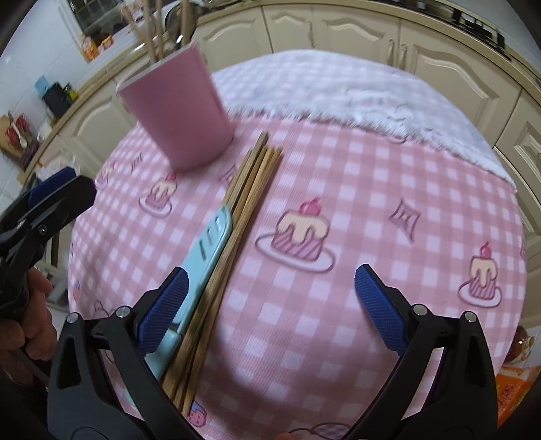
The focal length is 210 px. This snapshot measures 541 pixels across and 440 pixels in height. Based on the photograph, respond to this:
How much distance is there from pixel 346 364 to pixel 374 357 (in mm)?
18

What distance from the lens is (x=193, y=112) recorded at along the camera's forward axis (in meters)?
0.151

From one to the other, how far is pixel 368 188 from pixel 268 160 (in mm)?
84

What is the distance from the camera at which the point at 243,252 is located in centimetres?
14.3

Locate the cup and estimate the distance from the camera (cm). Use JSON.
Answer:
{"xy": [179, 108], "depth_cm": 14.1}

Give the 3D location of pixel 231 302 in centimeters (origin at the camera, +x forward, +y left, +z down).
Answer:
(12.7, 2.7, 6.2)

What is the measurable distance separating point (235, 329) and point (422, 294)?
124mm

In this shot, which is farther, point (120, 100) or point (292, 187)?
point (120, 100)

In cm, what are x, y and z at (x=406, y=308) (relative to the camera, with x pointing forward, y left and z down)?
(6.9, -5.8, 4.3)

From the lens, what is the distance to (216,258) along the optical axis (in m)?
0.136

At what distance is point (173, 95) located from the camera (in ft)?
0.426

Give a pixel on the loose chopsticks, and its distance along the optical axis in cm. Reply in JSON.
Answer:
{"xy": [237, 217], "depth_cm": 15.3}

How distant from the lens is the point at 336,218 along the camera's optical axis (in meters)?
0.141

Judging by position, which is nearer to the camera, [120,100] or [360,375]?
[360,375]

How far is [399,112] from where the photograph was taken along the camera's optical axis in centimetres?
17.6

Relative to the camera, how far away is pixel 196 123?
159 mm

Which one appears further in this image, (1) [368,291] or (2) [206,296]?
(2) [206,296]

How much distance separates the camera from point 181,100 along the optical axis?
13.7 cm

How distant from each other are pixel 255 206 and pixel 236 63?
1172 mm
